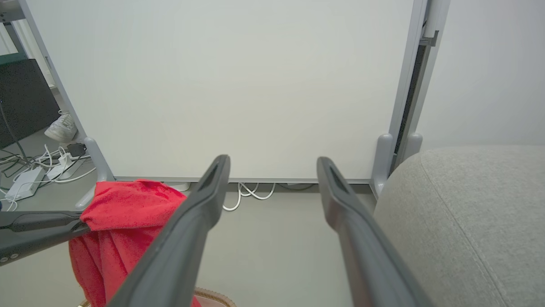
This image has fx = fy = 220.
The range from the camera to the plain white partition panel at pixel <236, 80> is 23.1 inches.
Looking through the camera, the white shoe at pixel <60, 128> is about 43.0 inches away.
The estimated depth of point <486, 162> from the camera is 11.6 inches.
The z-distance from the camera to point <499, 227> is 8.2 inches.
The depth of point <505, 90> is 20.5 inches.
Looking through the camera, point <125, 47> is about 22.5 inches away.
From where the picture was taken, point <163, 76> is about 23.7 inches away.
